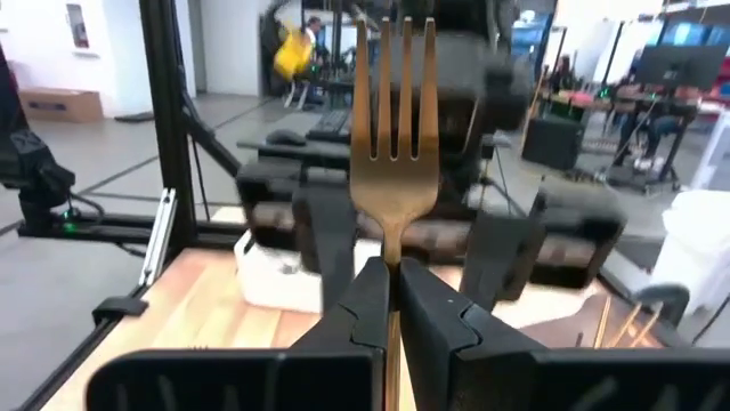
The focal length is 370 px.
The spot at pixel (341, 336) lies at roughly 6.1 centimetres from the camera.
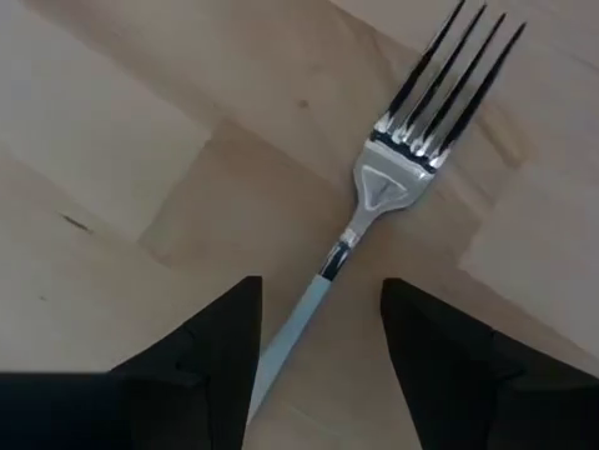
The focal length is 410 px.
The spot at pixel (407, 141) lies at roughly 11.2 centimetres from the camera.
